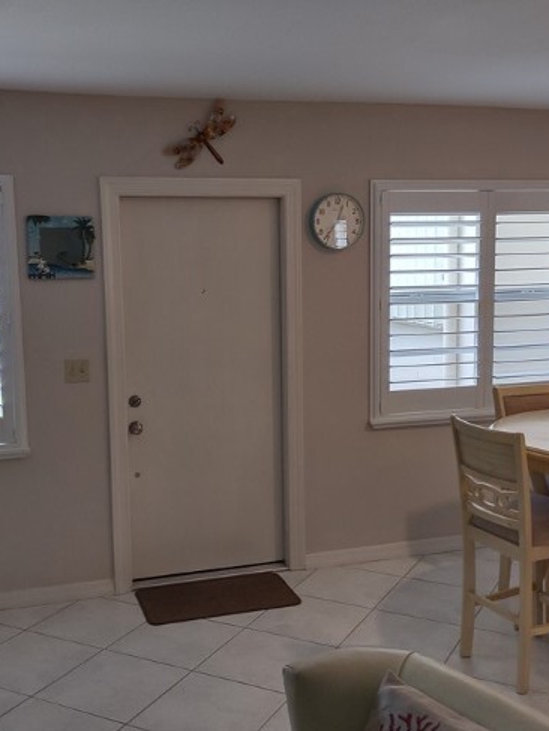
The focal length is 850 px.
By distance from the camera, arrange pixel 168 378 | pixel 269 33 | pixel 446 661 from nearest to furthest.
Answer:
1. pixel 269 33
2. pixel 446 661
3. pixel 168 378

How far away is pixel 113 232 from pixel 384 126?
1.51 meters

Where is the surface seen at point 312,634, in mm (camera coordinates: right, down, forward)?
(168, 1186, 3776)

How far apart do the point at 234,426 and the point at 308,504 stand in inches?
22.7

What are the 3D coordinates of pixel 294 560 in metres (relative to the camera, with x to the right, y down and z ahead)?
(0.11, 1.03, 4.51)

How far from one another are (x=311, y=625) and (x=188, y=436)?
1.12m

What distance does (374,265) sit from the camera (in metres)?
4.47

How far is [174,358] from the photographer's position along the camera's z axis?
4.27 meters

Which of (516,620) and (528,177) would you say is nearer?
(516,620)

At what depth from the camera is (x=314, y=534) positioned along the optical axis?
455 centimetres

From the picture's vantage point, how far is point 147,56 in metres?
3.17

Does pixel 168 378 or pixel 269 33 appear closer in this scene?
pixel 269 33

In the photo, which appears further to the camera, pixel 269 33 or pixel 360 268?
pixel 360 268

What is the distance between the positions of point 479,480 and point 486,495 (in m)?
0.06

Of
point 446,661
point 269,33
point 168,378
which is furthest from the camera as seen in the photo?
point 168,378

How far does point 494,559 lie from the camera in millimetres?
4621

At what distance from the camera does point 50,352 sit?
400 cm

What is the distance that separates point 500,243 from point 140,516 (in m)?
2.41

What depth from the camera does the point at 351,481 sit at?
458cm

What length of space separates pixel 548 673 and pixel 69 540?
87.7 inches

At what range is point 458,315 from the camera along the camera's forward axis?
15.2ft

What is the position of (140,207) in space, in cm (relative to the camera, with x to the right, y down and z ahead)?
(-65, -77, 412)

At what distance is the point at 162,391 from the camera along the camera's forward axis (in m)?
4.27
